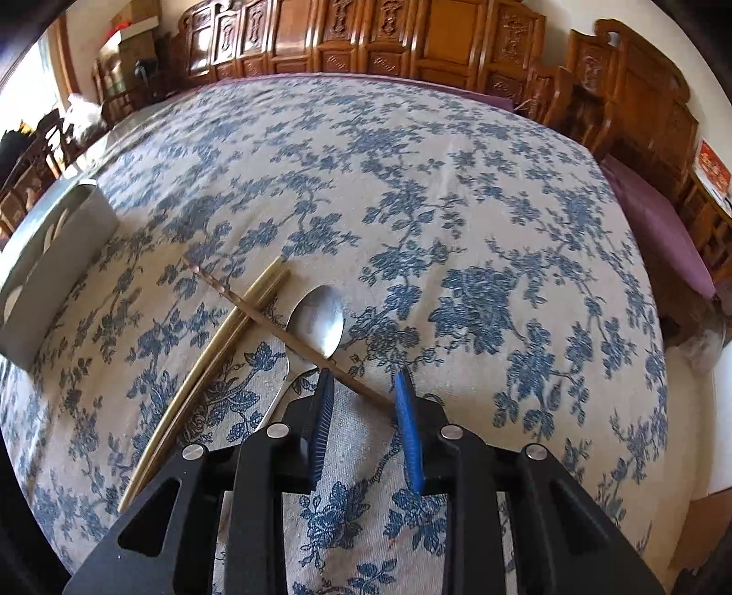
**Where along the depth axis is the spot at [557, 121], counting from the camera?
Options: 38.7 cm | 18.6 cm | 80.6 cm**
38.7 cm

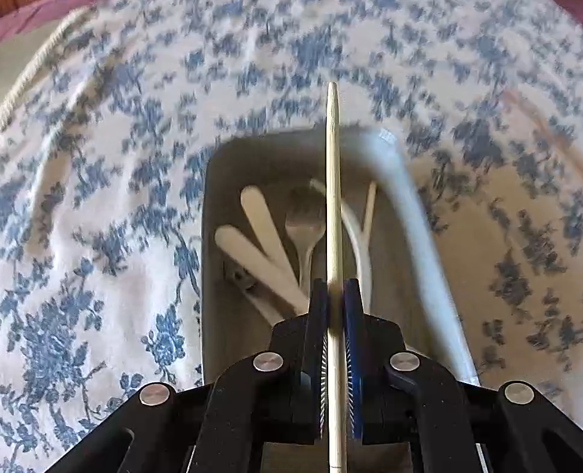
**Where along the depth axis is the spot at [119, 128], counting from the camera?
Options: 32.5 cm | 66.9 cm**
32.5 cm

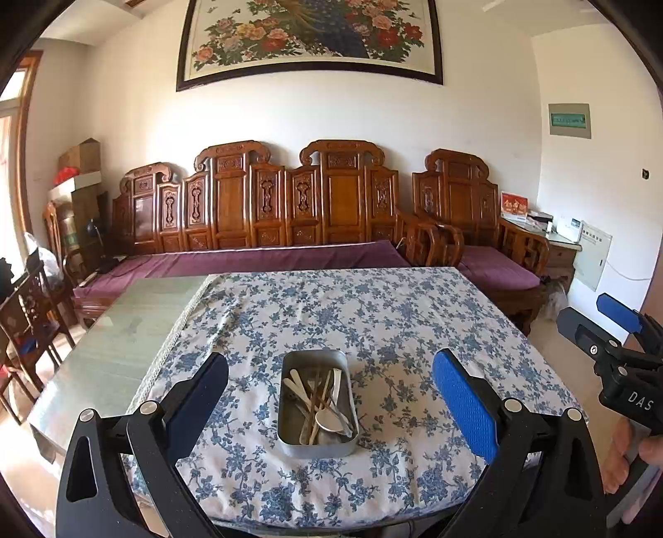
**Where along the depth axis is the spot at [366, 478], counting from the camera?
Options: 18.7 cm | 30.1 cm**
30.1 cm

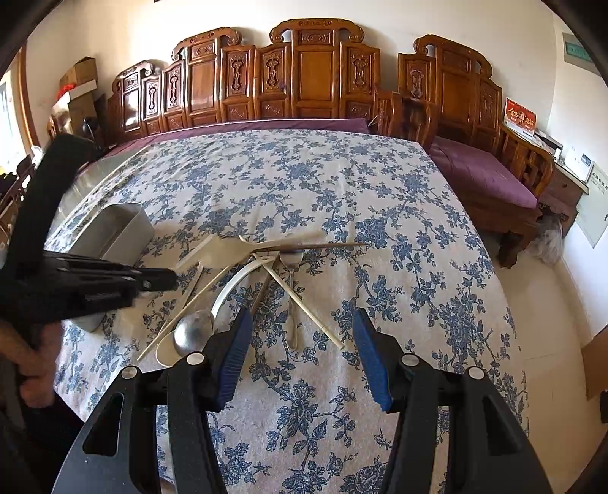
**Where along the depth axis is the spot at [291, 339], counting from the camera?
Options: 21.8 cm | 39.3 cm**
21.8 cm

